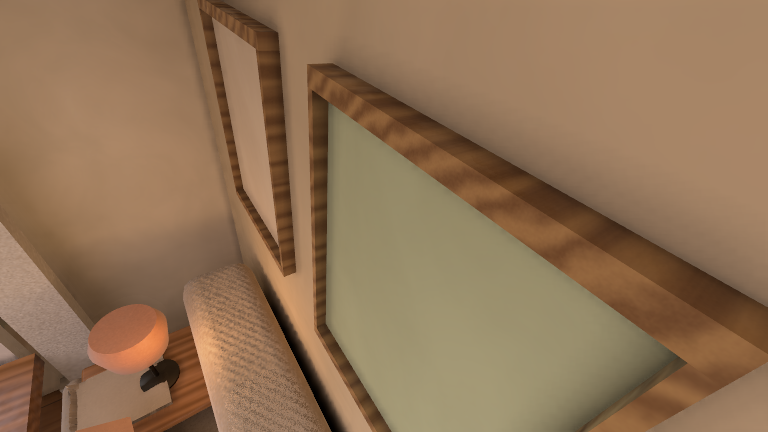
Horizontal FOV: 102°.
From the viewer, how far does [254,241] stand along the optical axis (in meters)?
1.48

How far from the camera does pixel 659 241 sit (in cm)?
19.7

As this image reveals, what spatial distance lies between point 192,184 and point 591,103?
1804 mm

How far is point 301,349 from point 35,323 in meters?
1.11

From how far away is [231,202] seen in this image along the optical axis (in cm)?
174.1

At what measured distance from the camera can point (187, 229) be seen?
173.9 centimetres

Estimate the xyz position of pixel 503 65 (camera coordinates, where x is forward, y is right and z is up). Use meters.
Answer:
(0.247, 0.094, 0.118)

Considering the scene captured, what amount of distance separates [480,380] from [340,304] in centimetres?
38.4

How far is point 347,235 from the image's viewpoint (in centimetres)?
55.0

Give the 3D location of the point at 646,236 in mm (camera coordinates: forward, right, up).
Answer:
(202, 169, -13)

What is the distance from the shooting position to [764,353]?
0.471 ft

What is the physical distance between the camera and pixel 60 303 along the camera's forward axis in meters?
1.32

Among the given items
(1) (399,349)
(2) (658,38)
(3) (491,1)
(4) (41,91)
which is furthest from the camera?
(4) (41,91)

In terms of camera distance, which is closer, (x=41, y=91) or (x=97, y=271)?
(x=41, y=91)

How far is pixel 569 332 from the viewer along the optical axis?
0.25 meters

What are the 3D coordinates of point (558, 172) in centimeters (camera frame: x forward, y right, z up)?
(23.6, 13.1, 3.3)

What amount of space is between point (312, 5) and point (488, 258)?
430mm

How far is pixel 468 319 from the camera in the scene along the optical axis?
1.141 feet

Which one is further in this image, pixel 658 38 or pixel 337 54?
pixel 337 54

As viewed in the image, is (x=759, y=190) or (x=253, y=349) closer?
(x=759, y=190)

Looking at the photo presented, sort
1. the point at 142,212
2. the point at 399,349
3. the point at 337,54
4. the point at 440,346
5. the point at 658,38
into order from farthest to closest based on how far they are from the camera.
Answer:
the point at 142,212 > the point at 399,349 > the point at 337,54 > the point at 440,346 > the point at 658,38

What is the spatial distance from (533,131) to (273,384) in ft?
3.77

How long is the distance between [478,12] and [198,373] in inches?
67.67
